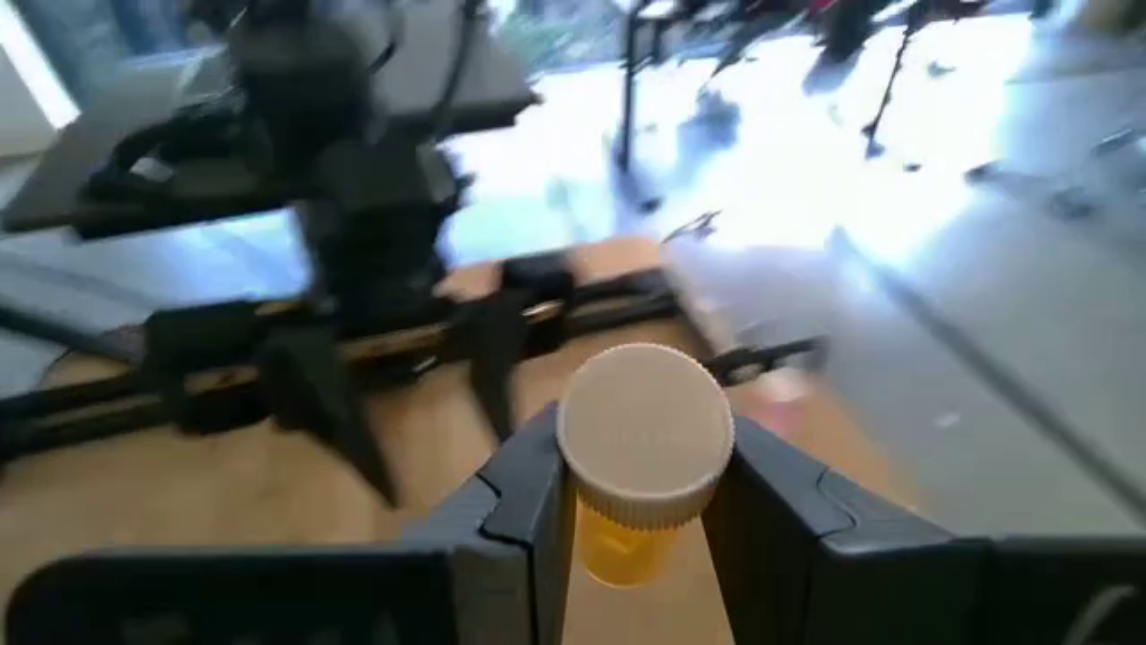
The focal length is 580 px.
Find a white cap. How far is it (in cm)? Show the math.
Location: (645, 430)
Opposite edges: (563, 394), (722, 473)
Size in the image = sqrt((722 - 563)^2 + (473 - 394)^2) = 178 px
True size ≈ 2.5 cm
Depth = focal length * true size / size in the image = 580 * 2.5 / 178 = 8.1 cm
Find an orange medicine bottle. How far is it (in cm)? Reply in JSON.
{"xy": [627, 522], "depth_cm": 8.4}
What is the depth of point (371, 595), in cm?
3.5
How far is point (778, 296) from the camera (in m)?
2.10
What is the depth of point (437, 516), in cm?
6.3
